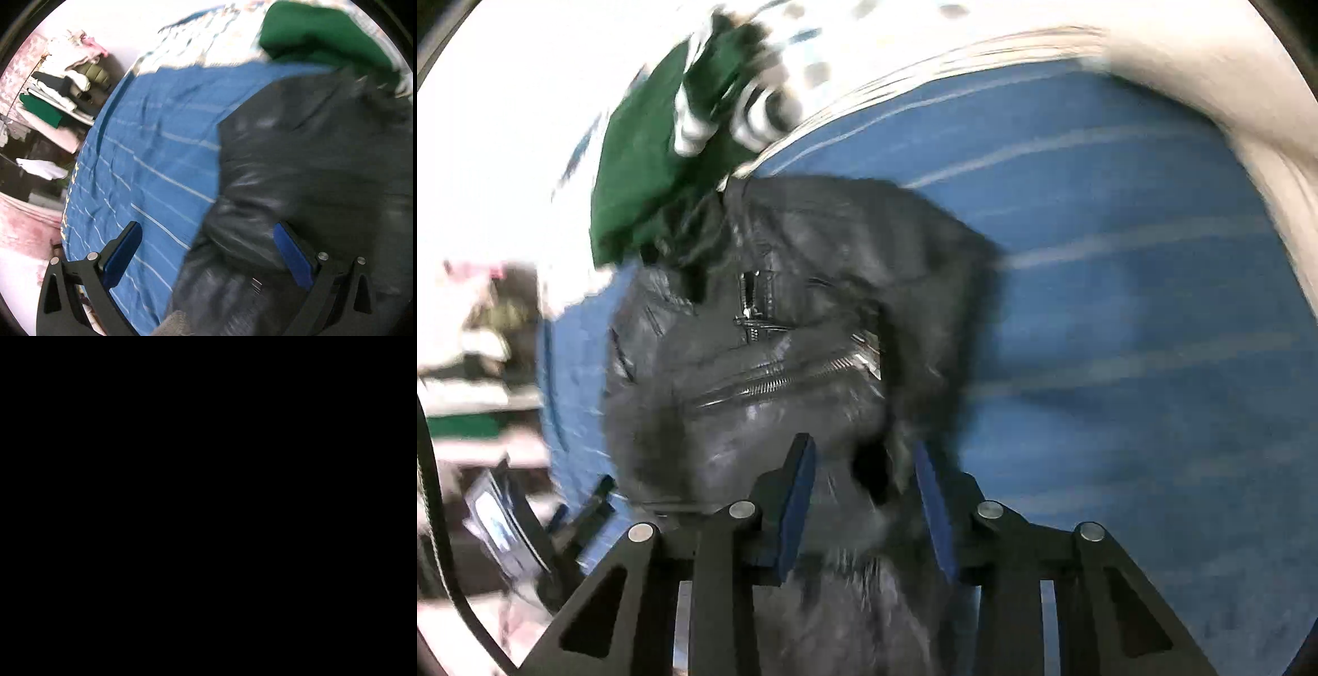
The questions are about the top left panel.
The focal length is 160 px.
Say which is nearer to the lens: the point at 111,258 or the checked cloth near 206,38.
The closer one is the point at 111,258.
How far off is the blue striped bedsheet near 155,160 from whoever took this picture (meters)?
Around 0.250m.
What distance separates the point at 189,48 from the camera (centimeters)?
Approximately 38.7cm.
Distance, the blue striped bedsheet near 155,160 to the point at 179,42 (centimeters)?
That's roughly 55.3cm.
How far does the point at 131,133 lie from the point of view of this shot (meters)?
Somewhere near 0.328m.
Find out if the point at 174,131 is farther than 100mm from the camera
yep
